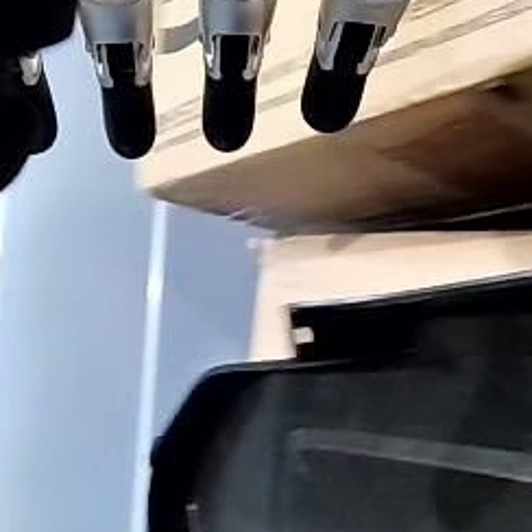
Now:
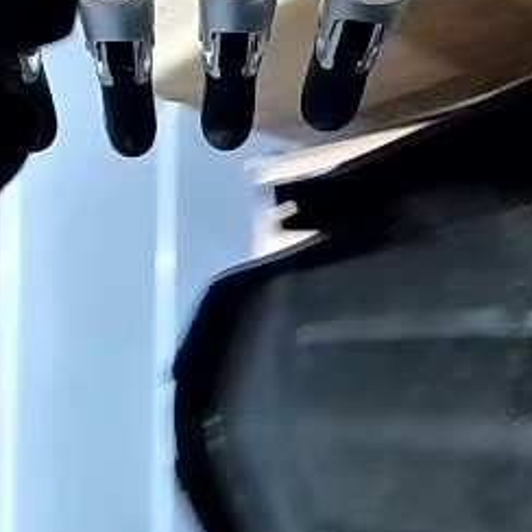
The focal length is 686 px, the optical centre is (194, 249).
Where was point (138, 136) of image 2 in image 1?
on the gripper
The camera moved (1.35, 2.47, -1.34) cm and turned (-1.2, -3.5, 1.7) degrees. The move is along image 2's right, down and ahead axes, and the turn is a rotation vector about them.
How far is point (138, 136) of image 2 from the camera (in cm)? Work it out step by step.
Match in image 1: it moves with the camera, so can't triangulate
Estimated depth ≈ 16.0 cm
